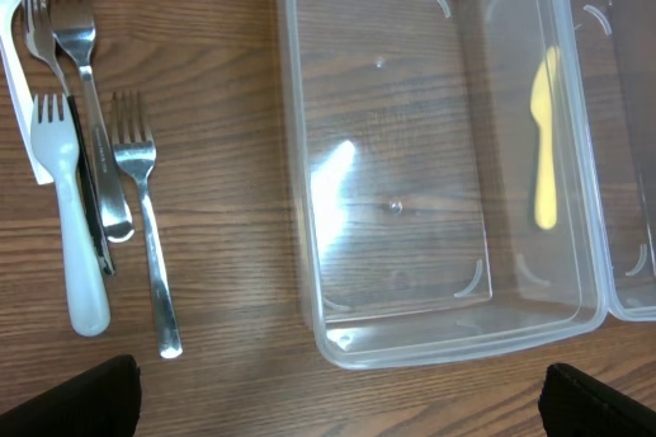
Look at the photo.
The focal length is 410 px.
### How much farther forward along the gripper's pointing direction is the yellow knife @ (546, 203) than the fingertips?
Approximately 20.4 centimetres.

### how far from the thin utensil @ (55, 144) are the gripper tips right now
I estimate 25.8 centimetres.

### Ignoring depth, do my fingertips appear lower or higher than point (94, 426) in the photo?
In the photo, the fingertips appear higher than point (94, 426).

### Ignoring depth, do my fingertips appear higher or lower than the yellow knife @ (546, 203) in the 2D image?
The fingertips are lower in the 2D image.

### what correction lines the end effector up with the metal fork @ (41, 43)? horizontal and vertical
Move the gripper 19.7 centimetres left and 6.4 centimetres up.

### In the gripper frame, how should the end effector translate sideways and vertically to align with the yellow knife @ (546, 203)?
The alignment correction needed for the yellow knife @ (546, 203) in the end effector's frame is 14.7 centimetres right and 4.1 centimetres down.

